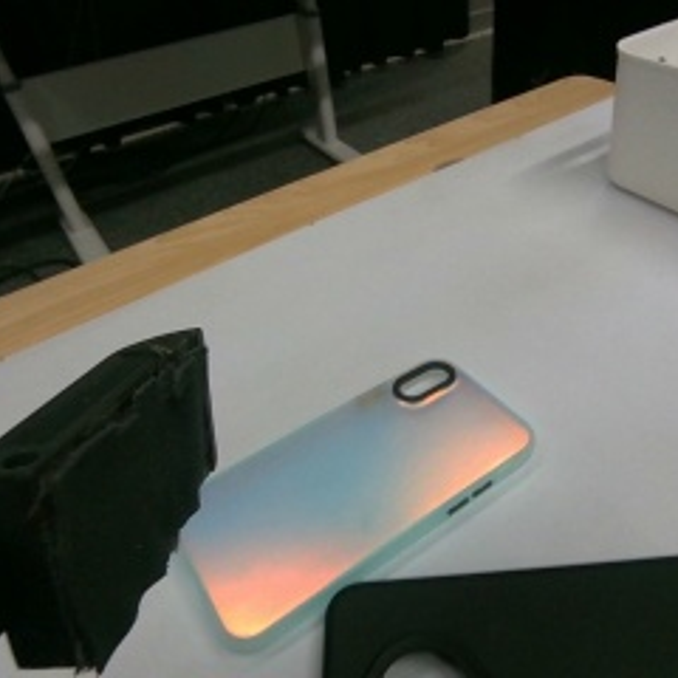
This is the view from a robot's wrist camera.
- longest dimension the phone at (314, 509)
[centimetres]
- Maybe 14.5 centimeters.
